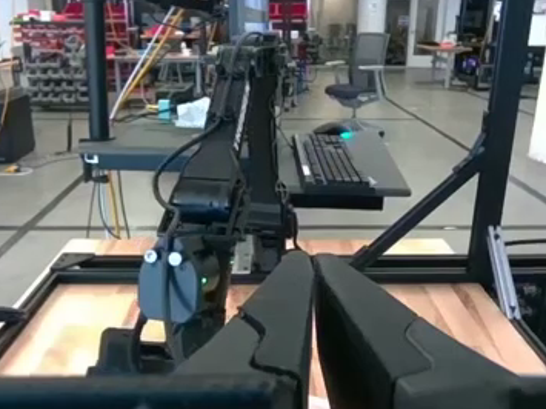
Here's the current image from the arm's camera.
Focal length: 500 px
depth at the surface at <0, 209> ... 3.29 meters
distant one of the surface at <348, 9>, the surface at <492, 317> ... The surface at <348, 9>
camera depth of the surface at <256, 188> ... 0.77 meters
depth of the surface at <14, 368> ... 0.66 meters
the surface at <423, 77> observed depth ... 5.31 meters
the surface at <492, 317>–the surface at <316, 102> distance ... 3.86 meters
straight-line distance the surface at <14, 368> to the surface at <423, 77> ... 5.29 meters
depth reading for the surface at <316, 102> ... 4.48 meters
